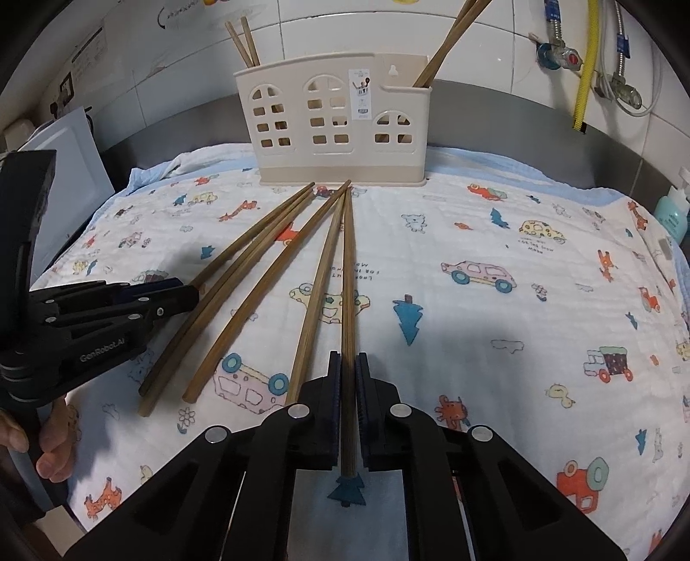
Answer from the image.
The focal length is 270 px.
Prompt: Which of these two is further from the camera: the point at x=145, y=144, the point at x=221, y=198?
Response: The point at x=145, y=144

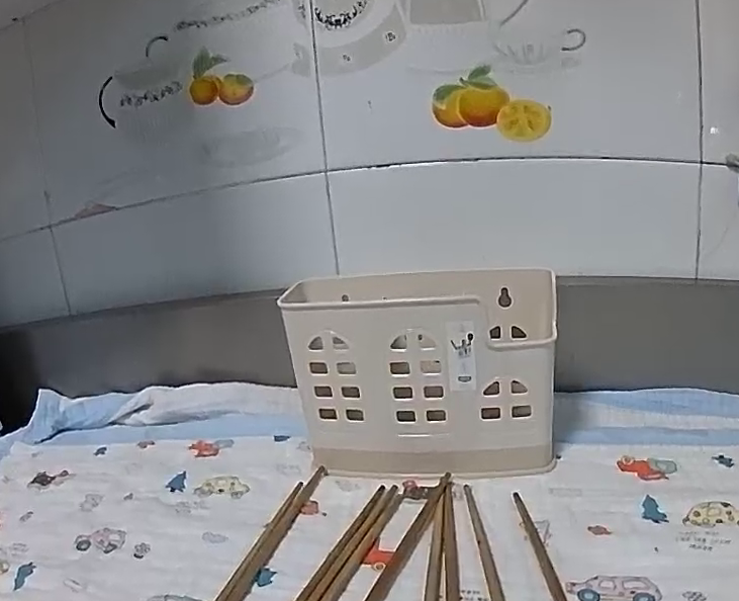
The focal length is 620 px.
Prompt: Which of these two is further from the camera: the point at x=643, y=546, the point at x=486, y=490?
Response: The point at x=486, y=490

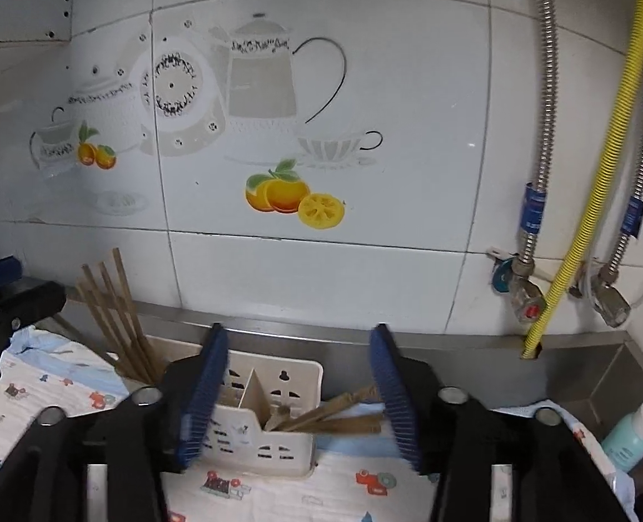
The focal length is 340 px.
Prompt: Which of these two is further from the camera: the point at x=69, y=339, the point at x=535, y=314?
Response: The point at x=69, y=339

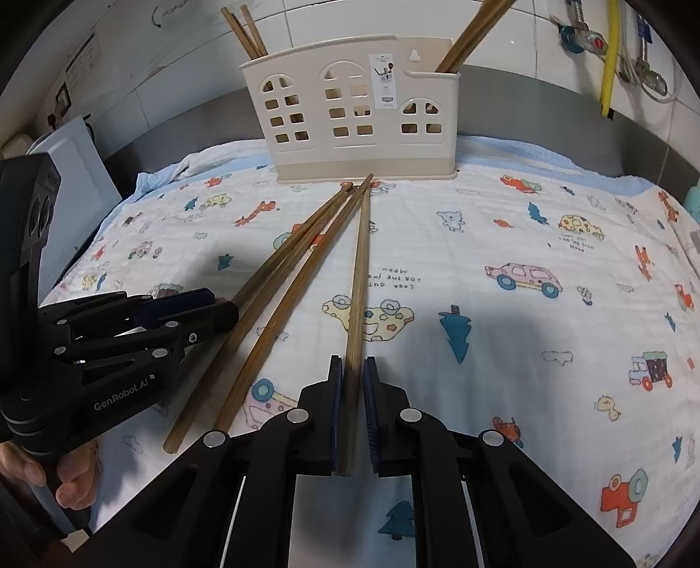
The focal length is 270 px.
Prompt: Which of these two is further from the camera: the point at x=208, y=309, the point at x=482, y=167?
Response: The point at x=482, y=167

